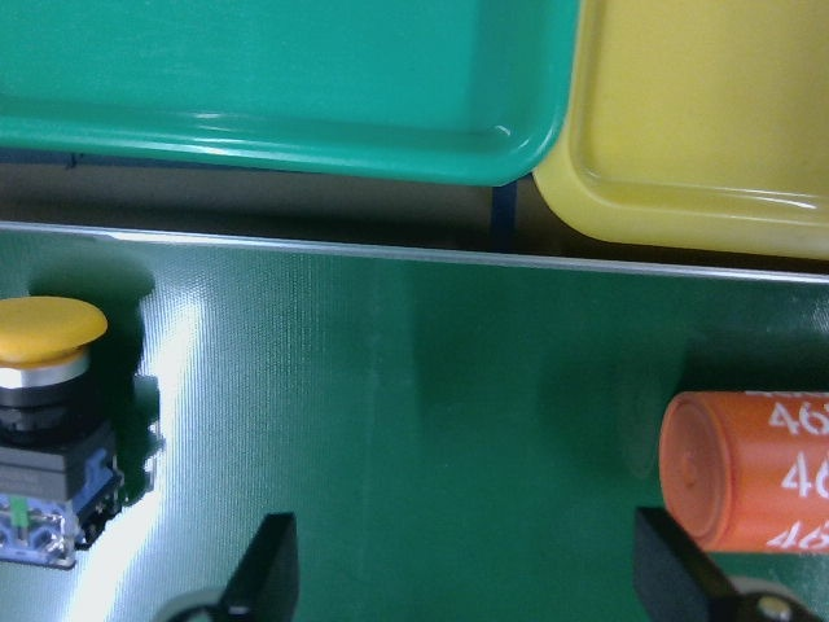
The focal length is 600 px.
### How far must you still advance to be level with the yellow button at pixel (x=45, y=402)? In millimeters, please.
It's 18mm.

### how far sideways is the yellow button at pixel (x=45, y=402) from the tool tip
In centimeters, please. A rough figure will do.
12cm left, approximately.

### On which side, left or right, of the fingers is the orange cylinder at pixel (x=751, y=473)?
Easy: right.

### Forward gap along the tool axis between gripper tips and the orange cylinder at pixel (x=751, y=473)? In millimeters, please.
7mm ahead.

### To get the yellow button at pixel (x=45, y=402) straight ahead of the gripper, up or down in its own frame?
It's up in the gripper's frame.

